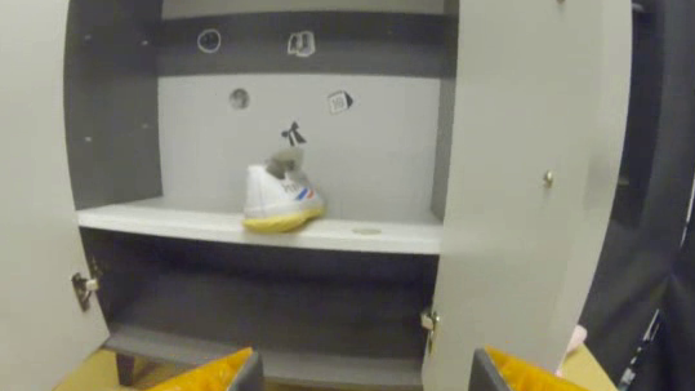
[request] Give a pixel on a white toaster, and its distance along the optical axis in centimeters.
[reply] can't see any white toaster
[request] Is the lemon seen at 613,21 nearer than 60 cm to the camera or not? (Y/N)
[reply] not in this picture
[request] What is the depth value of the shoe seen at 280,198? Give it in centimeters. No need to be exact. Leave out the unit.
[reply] 43
